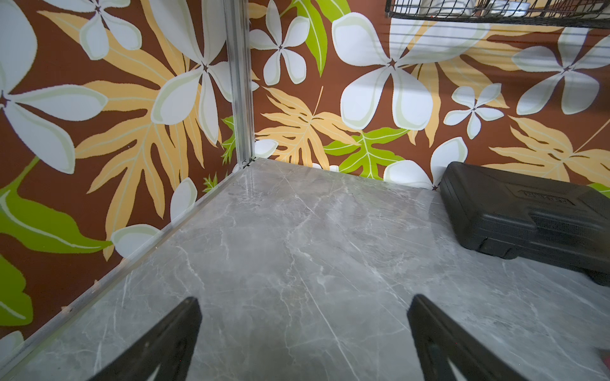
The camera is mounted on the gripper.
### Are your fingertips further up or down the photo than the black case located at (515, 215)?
down

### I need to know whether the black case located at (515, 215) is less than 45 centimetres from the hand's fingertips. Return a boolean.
true

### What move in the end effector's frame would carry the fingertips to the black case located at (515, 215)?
28.7 centimetres right / 7.3 centimetres down / 18.0 centimetres forward

